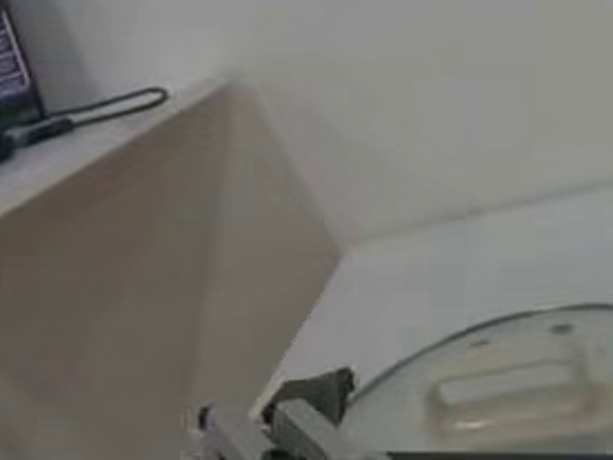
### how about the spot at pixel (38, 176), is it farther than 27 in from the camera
no

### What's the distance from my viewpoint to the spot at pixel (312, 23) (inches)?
It's about 27.0 in away.

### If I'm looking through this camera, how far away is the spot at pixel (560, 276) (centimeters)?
52.9 cm, roughly.

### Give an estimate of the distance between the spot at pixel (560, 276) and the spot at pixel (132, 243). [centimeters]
Roughly 49.6 cm.

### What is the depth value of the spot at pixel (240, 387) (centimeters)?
The camera is 88.8 cm from the spot at pixel (240, 387).

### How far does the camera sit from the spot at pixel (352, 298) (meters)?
About 0.630 m from the camera.

